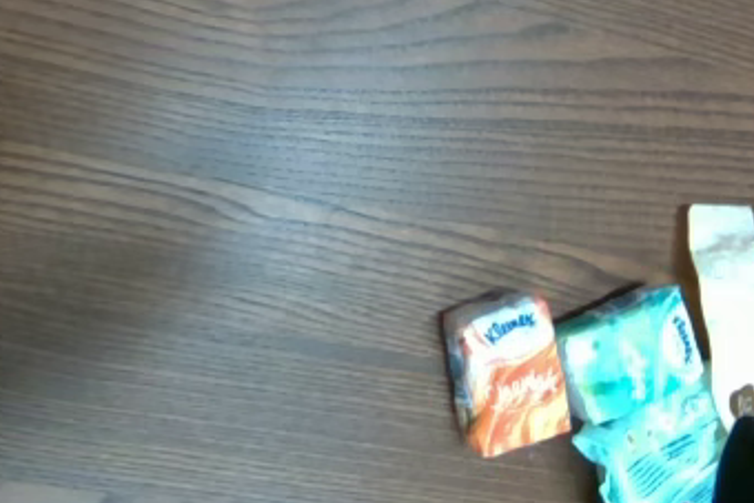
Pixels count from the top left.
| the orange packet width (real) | 5 cm |
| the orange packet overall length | 8 cm |
